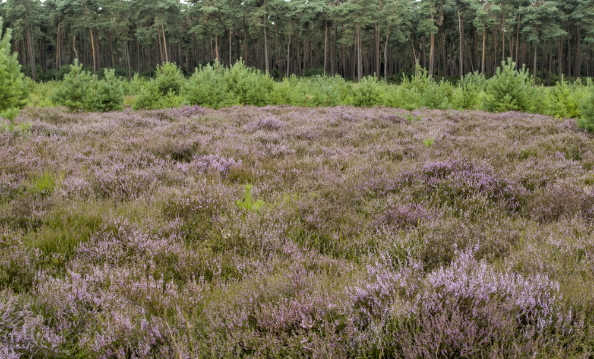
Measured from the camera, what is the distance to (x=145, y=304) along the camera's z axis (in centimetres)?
206

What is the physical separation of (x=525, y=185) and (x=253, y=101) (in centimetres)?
1526

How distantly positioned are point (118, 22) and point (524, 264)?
61.8m

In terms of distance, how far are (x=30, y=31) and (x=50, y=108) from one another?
48.4m

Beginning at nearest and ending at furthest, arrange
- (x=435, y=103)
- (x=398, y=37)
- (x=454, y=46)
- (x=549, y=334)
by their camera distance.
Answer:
(x=549, y=334) < (x=435, y=103) < (x=398, y=37) < (x=454, y=46)

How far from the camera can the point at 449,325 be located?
1.57 meters

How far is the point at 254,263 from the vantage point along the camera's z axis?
263cm

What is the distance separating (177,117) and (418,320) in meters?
11.5

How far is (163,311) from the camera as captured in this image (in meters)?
2.03

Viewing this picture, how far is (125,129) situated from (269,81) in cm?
1292

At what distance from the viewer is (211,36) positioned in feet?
171

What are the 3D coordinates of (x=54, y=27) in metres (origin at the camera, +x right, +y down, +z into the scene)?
(-40.97, -25.79, 54.41)

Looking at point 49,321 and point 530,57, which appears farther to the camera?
point 530,57

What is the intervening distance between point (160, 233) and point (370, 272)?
2.05 m

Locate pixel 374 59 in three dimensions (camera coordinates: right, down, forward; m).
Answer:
(15.14, -23.38, 62.78)

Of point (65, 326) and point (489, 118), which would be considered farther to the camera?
point (489, 118)

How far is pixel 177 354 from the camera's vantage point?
5.32ft

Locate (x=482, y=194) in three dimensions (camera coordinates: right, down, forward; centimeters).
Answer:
(245, 20, 425)

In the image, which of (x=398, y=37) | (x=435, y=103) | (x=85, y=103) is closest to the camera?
(x=85, y=103)

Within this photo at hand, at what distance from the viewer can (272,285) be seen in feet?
6.98

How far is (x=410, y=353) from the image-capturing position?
1464mm

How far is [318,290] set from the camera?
203 cm
